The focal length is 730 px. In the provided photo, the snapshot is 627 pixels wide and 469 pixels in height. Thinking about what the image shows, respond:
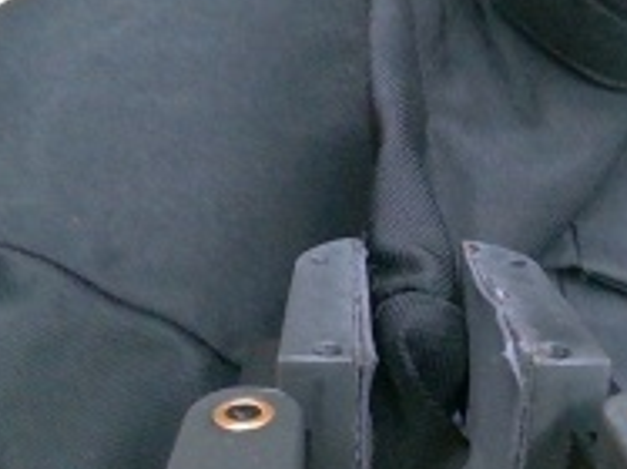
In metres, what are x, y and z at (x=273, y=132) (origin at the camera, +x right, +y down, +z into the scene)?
(-0.009, -0.023, 0.170)

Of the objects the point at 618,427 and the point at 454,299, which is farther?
the point at 454,299

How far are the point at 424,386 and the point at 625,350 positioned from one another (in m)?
0.078

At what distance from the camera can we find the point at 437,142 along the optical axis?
0.152 m

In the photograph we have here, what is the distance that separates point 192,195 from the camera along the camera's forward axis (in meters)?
0.158

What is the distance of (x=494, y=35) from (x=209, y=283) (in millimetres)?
90

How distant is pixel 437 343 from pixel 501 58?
95mm

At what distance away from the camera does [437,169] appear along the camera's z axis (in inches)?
5.77

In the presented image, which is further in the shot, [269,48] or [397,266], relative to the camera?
[269,48]

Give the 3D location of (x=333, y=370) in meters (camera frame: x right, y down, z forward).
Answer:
(0.002, 0.014, 0.077)

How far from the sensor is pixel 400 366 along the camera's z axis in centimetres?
9.6

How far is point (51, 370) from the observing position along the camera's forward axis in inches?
5.34

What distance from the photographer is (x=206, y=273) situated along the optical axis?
0.145 m

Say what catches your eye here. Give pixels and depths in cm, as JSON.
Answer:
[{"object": "shirt", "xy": [145, 149], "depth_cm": 16.2}]

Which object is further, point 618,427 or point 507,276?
point 507,276

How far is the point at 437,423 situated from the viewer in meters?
0.094

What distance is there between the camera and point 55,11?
0.584 feet

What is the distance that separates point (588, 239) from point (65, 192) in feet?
0.385
